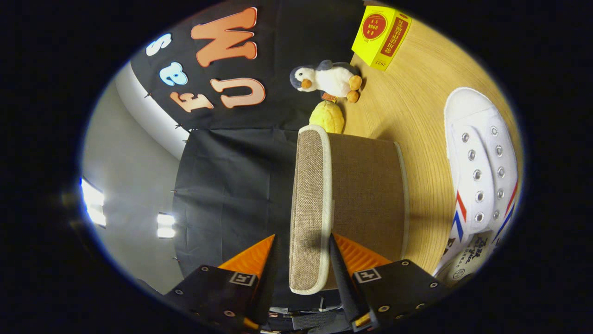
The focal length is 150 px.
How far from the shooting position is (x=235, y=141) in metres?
1.18

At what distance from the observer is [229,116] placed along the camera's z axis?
1.01 meters

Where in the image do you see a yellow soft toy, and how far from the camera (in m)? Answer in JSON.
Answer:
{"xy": [328, 117], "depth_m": 0.475}

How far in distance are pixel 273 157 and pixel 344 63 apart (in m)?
0.91

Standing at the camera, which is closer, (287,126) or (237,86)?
(237,86)

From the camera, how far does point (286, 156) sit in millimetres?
1141

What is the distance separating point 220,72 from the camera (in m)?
0.54

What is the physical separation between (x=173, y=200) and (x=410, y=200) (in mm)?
1615

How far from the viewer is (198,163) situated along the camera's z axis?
1.13 metres

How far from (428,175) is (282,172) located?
1.00 metres

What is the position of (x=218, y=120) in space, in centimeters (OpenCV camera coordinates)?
(-69.5, -50.6, 107.7)

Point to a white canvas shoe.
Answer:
[482, 171]

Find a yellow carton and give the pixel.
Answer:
(382,35)

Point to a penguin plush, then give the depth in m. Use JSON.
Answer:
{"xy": [326, 79], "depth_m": 0.358}

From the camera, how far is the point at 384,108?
0.865 ft

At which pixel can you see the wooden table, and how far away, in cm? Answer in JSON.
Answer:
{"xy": [417, 111], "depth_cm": 16.7}

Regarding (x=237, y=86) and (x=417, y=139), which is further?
(x=237, y=86)

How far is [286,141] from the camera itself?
3.798 ft

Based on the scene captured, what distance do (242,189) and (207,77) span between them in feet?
2.99

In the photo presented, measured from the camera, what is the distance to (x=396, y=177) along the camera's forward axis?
199 mm

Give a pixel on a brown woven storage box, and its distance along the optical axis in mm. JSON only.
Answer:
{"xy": [368, 195], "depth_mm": 183}

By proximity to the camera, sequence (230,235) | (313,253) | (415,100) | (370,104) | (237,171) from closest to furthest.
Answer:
(313,253), (415,100), (370,104), (230,235), (237,171)

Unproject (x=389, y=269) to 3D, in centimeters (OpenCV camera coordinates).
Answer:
(5.3, 6.7, 6.2)
